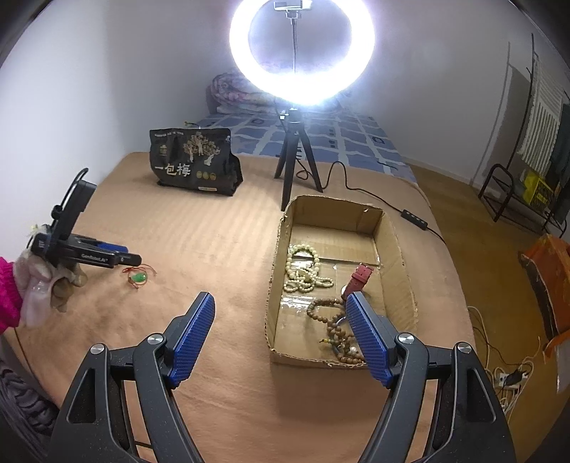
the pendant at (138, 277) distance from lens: 304 mm
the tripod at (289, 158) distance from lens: 412 mm
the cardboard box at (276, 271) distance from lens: 271 mm
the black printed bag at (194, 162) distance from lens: 444 mm
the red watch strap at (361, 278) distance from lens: 254 mm
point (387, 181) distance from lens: 564 mm
